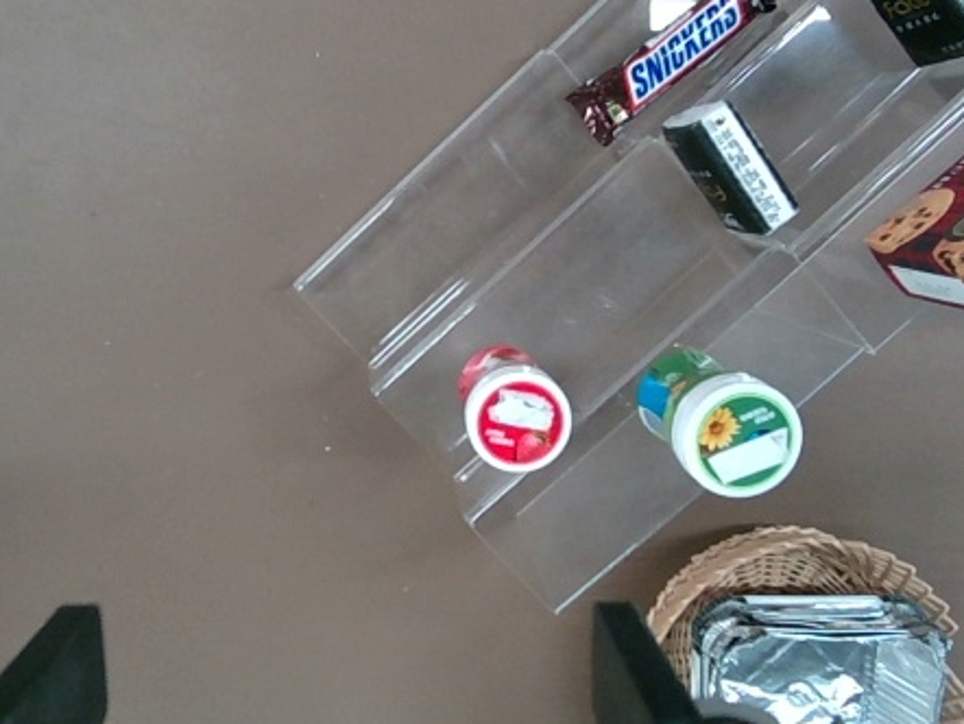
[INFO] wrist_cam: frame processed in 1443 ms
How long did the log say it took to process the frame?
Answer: The log says the frame took 1443 ms to process.
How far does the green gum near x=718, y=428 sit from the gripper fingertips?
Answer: 10 in
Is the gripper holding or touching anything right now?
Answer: No, it looks empty.
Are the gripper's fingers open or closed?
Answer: Open, with a wide gap.
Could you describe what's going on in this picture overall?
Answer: A clear plastic tiered stand sits at an angle on a plain brownish surface, holding a Snickers bar, dark packages, a box with cookies pictured on it, and two white-lidded containers, one red and one green. A wicker basket with shiny silver packaging is at the lower right. Dark gripper fingers show along the bottom edge.
